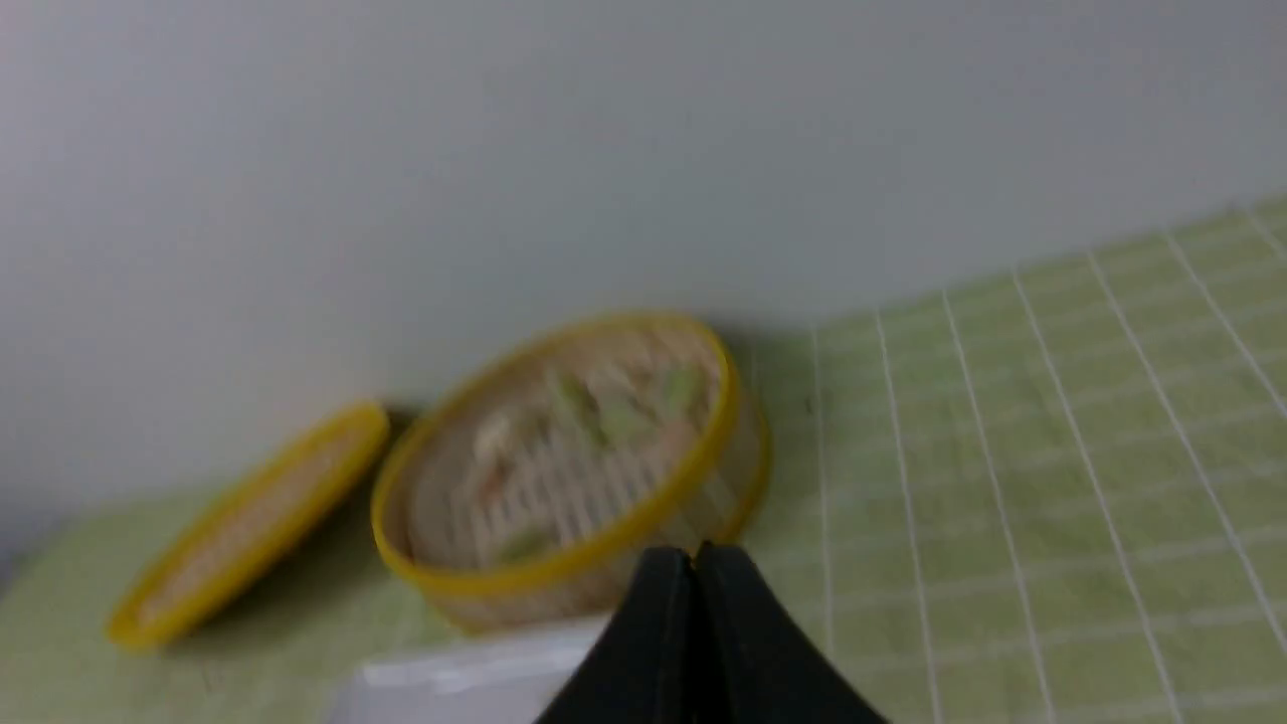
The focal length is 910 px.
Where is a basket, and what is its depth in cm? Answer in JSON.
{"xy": [646, 506], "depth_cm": 49.3}
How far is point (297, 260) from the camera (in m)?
0.702
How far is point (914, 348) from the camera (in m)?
0.610
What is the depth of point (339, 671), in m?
0.597
